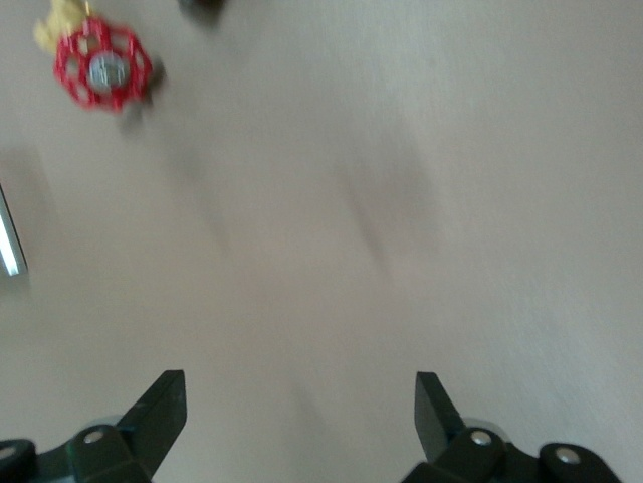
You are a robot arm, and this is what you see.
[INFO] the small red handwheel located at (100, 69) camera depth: 21.4 centimetres
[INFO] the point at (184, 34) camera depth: 23.5 centimetres
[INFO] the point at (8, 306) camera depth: 30.8 centimetres
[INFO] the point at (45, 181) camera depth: 28.0 centimetres
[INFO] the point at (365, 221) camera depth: 22.5 centimetres
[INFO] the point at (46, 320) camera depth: 30.0 centimetres
